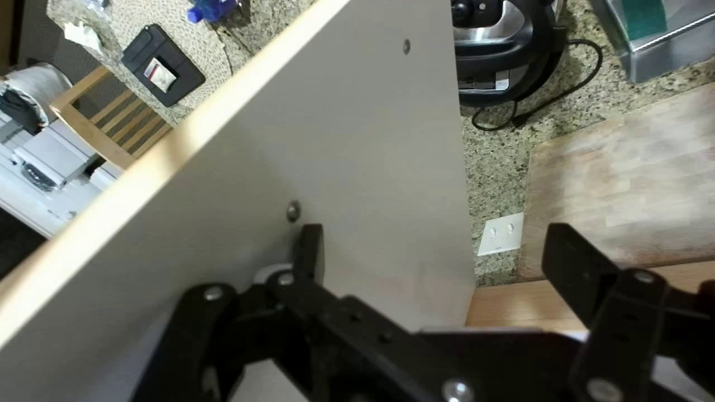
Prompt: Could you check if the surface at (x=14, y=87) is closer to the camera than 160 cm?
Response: nope

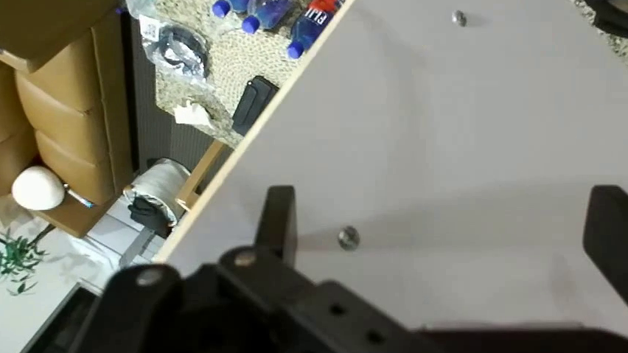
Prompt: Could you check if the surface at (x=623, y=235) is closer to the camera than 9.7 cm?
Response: nope

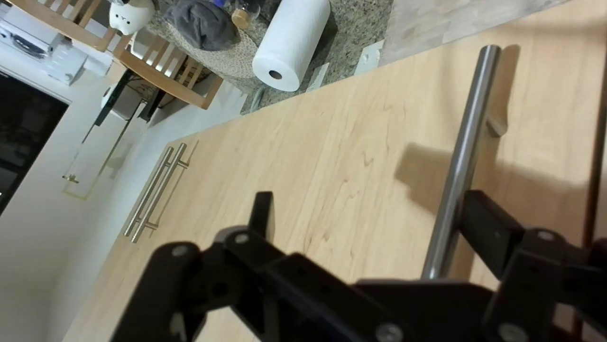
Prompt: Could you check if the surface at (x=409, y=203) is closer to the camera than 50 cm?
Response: yep

